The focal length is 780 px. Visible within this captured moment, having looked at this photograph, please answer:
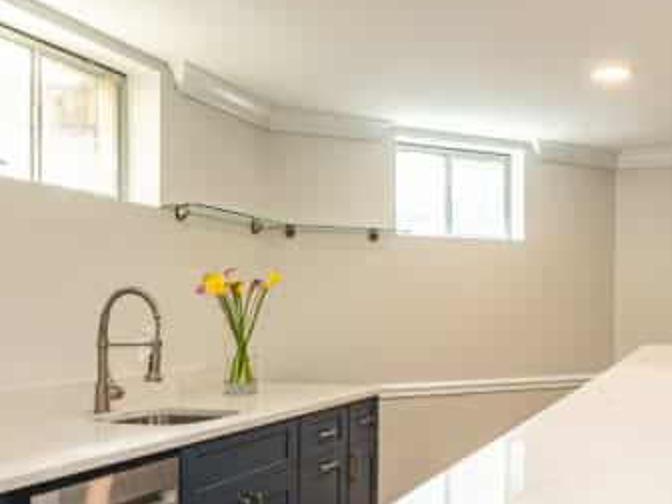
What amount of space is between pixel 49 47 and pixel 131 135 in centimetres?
44

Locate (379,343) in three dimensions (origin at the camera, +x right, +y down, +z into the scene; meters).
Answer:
(0.25, 0.50, 4.26)

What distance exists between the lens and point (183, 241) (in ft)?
11.3

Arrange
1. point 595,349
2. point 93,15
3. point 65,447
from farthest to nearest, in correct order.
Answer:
point 595,349 > point 93,15 > point 65,447

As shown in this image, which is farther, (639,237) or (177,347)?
(639,237)

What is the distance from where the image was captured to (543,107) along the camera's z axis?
3834mm

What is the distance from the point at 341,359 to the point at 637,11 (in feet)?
7.69

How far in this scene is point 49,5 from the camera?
2.84 meters

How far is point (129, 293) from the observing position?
2784 millimetres

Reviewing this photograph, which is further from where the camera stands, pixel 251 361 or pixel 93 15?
pixel 251 361

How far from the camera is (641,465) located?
722 mm

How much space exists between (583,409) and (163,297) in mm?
2392

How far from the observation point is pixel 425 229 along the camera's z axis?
454cm

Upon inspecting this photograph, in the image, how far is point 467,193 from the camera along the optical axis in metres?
4.67

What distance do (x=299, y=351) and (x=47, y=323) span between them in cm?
155

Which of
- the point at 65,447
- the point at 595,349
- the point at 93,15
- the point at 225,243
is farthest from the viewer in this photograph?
the point at 595,349

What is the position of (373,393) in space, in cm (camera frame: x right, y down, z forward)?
(17, 64, 348)

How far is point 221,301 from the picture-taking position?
137 inches

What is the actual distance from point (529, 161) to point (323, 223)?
4.42ft

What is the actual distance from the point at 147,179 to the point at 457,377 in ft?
6.71

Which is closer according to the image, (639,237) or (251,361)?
(251,361)

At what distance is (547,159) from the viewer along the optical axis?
4657 mm

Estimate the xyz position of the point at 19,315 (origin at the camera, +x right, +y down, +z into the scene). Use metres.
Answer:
(-0.97, 0.21, 2.64)
